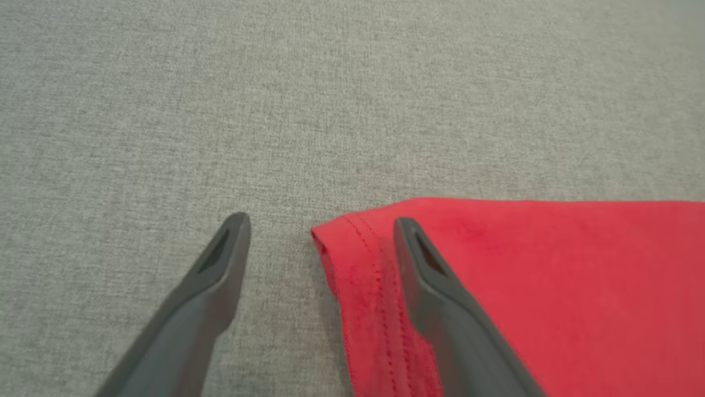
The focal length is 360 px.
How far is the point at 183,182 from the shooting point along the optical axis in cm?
12.7

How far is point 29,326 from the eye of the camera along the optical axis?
9.6cm

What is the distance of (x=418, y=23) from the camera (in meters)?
0.197

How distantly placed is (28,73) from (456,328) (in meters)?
0.188

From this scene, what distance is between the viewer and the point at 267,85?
15.5 centimetres

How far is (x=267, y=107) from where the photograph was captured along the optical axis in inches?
5.90

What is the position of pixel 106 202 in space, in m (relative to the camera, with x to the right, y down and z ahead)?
(-0.089, 0.001, 0.118)

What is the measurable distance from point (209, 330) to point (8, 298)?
0.084 m

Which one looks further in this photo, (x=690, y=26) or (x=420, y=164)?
(x=690, y=26)

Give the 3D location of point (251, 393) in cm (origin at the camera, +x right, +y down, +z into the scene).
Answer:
(-3.1, 6.0, 10.4)

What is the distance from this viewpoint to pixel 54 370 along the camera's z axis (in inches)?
3.68

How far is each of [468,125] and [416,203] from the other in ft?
0.172

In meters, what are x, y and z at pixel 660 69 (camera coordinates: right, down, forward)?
(0.180, -0.076, 0.226)

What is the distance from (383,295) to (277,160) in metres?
0.065

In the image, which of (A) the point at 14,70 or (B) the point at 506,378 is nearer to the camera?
(B) the point at 506,378

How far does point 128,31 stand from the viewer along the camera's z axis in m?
0.155

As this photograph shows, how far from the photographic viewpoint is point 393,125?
159 millimetres

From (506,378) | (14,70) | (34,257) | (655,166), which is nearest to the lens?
(506,378)

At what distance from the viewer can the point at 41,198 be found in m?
0.113

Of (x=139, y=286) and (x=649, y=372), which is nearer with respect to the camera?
(x=139, y=286)

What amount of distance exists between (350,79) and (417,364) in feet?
0.399

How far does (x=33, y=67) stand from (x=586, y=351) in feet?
0.810

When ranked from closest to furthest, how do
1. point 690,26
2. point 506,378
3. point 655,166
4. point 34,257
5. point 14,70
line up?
point 506,378
point 34,257
point 14,70
point 655,166
point 690,26
